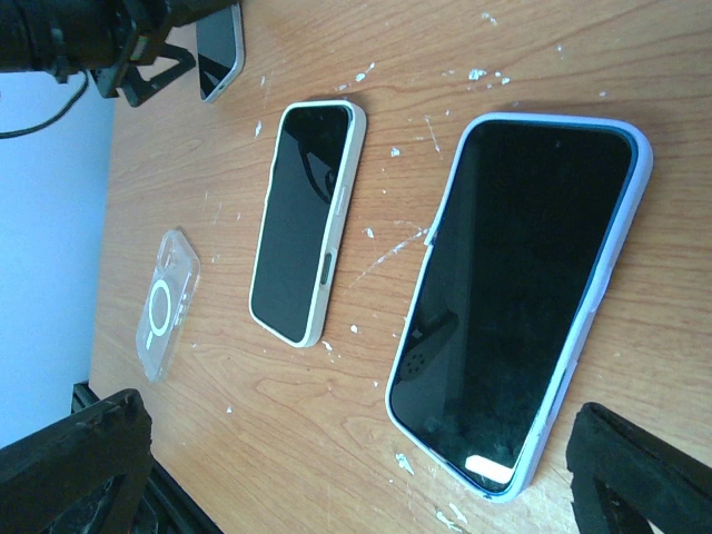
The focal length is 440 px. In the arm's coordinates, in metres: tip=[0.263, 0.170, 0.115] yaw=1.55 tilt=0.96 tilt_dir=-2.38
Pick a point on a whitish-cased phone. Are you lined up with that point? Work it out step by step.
Whitish-cased phone: pixel (303, 217)
Spot straight below the gripper: (543, 375)
Gap right in the picture ≈ -0.143 m
Gap up in the picture ≈ 0.086 m
Picture right, in the arm's axes = (cos(yaw), sin(yaw)) = (cos(1.55), sin(1.55)) = (0.021, 1.000)
Picture up, in the arm's axes = (-sin(yaw), cos(yaw)) = (-1.000, 0.021)
Move = gap right * picture right + gap up * picture up = -0.143 * (0.021, 1.000) + 0.086 * (-1.000, 0.021) = (-0.089, -0.141) m
Target = tip + move = (0.263, 0.170) + (-0.089, -0.141) = (0.174, 0.029) m
Length of the move = sqrt((-0.089)^2 + (-0.141)^2) = 0.167 m
Lined up (within 0.02 m)? 0.167 >= 0.02, so no
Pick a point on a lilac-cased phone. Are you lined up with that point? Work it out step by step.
Lilac-cased phone: pixel (523, 302)
Spot straight below the gripper: (543, 375)
Gap right in the picture ≈ -0.006 m
Gap up in the picture ≈ 0.028 m
Picture right, in the arm's axes = (cos(yaw), sin(yaw)) = (cos(1.55), sin(1.55)) = (0.021, 1.000)
Picture up, in the arm's axes = (-sin(yaw), cos(yaw)) = (-1.000, 0.021)
Move = gap right * picture right + gap up * picture up = -0.006 * (0.021, 1.000) + 0.028 * (-1.000, 0.021) = (-0.028, -0.005) m
Target = tip + move = (0.263, 0.170) + (-0.028, -0.005) = (0.235, 0.165) m
Length of the move = sqrt((-0.028)^2 + (-0.005)^2) = 0.028 m
Lined up (within 0.02 m)? 0.028 >= 0.02, so no
